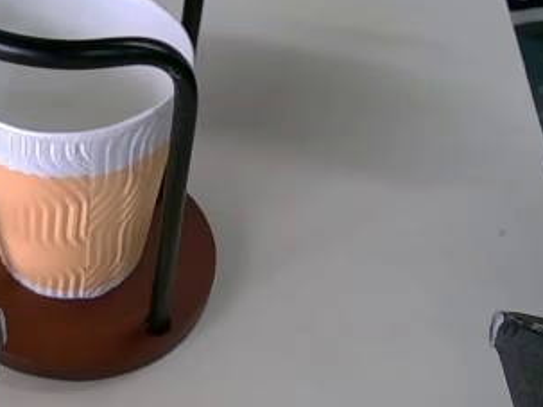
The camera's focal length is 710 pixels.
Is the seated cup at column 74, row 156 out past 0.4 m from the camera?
No.

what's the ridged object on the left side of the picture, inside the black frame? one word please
cup

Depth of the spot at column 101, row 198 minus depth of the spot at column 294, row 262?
-0.085 m, approximately.

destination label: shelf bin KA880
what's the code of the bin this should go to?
KA880

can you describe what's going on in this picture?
a paper cup with a white rim and a ridged, peach-orange lower part sits on a round reddish-brown wooden base with a black metal frame around it. the stand is on a plain light grey surface, over on the left side of the view. a dark piece with a worn, pale tip pokes in at the bottom right corner.

